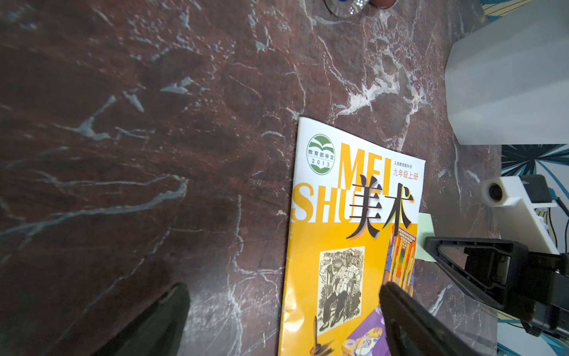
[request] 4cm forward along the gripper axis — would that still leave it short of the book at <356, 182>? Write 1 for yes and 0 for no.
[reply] 1
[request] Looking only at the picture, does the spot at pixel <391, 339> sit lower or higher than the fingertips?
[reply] lower
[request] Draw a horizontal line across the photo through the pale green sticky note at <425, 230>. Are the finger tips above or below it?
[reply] below
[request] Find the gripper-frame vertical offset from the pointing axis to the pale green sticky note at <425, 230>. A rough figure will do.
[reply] down 9cm
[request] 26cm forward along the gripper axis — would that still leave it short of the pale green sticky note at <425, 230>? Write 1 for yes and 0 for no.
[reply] 0
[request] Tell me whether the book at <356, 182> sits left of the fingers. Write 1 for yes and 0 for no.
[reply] 0
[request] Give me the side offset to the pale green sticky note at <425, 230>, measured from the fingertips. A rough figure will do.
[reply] right 19cm
